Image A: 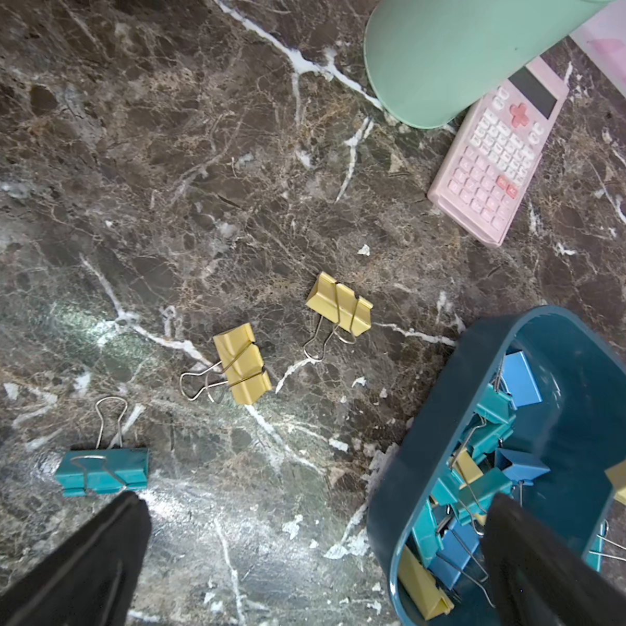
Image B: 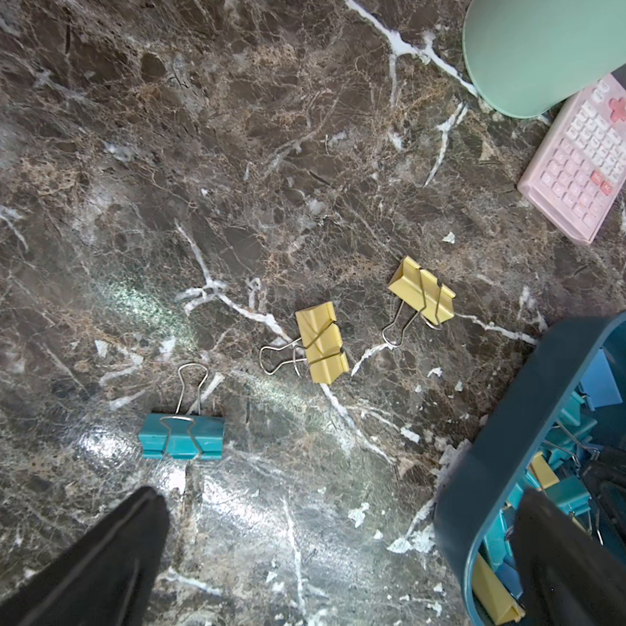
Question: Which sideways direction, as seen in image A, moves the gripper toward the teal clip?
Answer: right

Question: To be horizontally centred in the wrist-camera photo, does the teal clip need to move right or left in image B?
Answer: right

